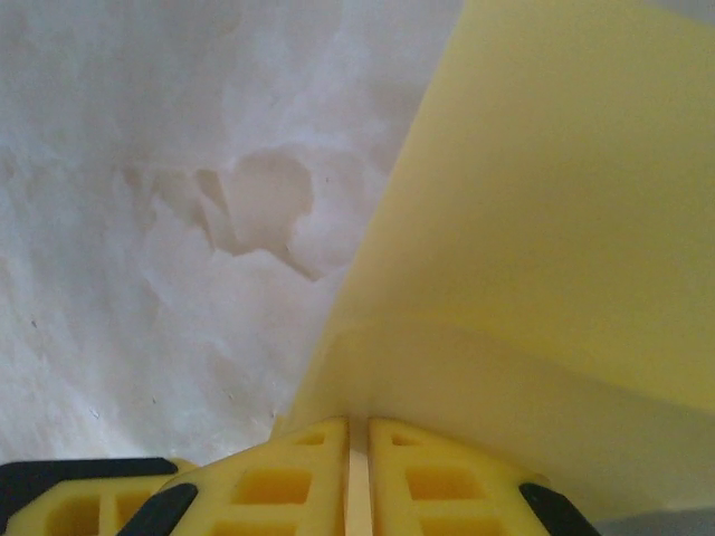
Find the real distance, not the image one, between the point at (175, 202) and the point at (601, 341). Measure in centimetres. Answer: 11.0
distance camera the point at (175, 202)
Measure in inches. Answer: 4.9
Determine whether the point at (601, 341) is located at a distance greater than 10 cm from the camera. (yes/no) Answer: no
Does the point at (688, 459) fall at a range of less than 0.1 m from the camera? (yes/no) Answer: yes
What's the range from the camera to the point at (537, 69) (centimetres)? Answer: 6.7
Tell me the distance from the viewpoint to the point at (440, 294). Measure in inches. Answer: 3.2
